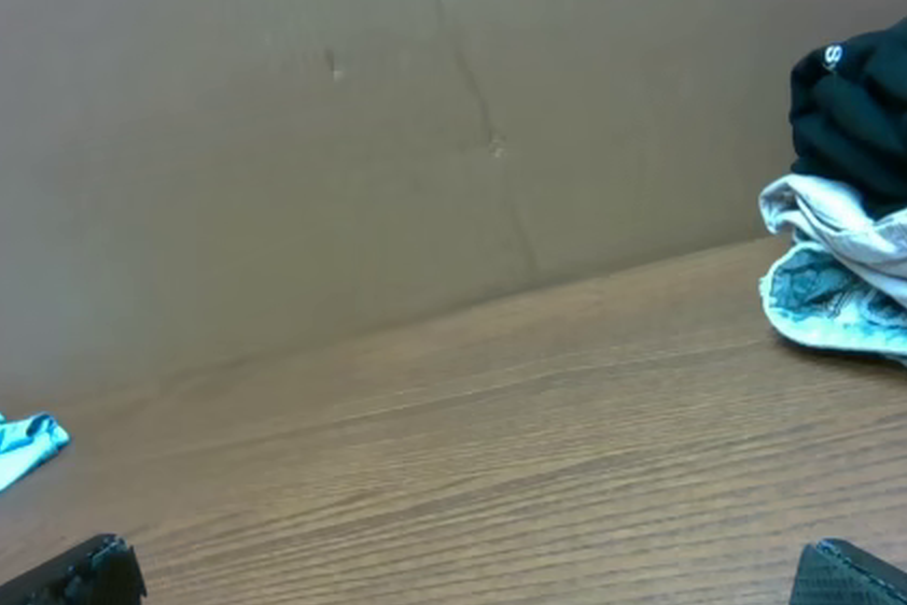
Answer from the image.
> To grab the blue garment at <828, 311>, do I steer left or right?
It's right for the blue garment at <828, 311>.
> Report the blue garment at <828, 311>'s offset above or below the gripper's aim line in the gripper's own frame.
Move the gripper 9.7 centimetres down.
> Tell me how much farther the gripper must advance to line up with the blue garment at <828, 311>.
The blue garment at <828, 311> is 30.9 centimetres ahead.
